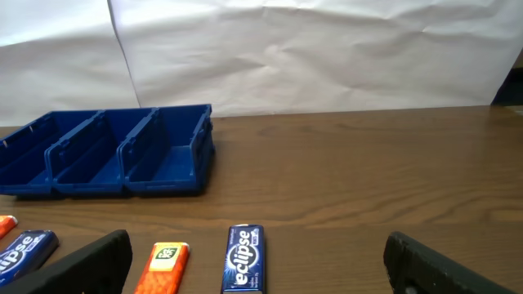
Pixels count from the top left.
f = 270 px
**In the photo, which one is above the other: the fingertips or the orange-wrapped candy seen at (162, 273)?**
the fingertips

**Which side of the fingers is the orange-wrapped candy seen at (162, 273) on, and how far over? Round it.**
left: 10 cm

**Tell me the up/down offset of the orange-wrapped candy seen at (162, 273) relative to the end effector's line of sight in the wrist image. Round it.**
down: 15 cm

